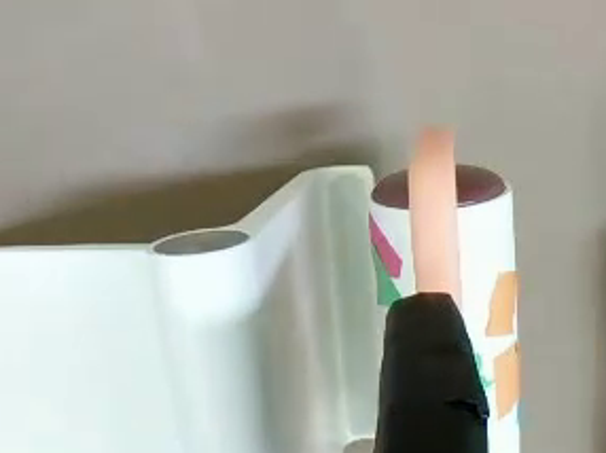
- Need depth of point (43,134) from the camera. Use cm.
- The camera is 23.0 centimeters from point (43,134).
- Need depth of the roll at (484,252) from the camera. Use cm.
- The camera is 20.9 centimeters from the roll at (484,252).
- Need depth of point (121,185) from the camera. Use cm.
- The camera is 24.3 centimeters from point (121,185).
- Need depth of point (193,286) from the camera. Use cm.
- The camera is 16.7 centimeters from point (193,286).
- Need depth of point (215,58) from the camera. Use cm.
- The camera is 24.9 centimeters from point (215,58).
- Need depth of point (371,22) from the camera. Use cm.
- The camera is 27.1 centimeters from point (371,22).
